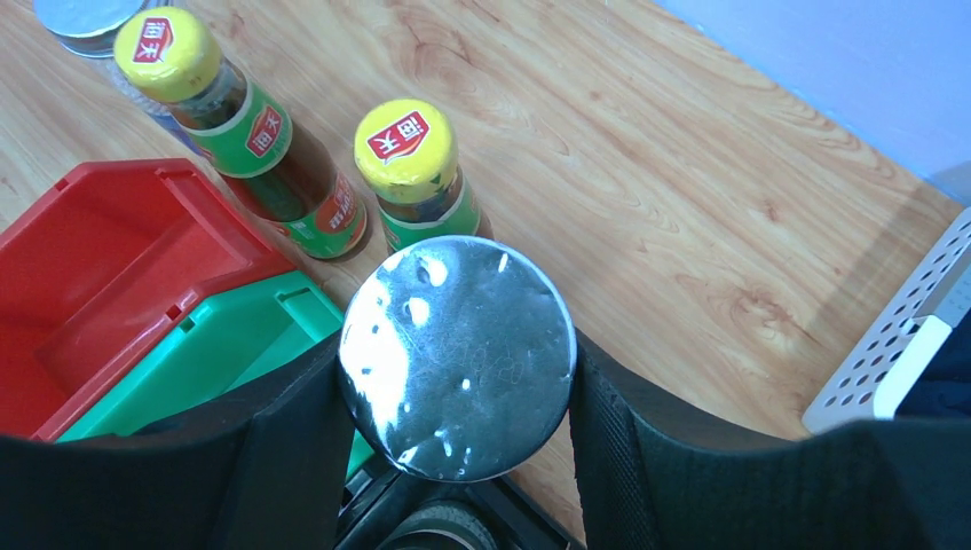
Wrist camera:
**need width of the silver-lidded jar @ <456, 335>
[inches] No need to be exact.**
2 inches

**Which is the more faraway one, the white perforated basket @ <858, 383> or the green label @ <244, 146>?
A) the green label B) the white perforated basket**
B)

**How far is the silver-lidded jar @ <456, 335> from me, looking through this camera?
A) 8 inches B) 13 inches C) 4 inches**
C)

